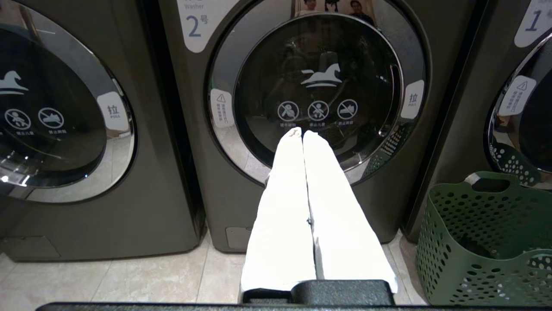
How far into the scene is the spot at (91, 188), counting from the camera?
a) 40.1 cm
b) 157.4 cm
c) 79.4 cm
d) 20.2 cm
c) 79.4 cm
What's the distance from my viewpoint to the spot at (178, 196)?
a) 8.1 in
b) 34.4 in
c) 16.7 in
b) 34.4 in
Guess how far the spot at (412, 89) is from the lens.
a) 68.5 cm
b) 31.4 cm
a) 68.5 cm
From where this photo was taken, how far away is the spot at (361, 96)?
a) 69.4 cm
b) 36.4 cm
a) 69.4 cm
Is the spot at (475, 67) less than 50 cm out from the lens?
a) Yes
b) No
b) No
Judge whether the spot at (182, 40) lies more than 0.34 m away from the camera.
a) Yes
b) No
a) Yes
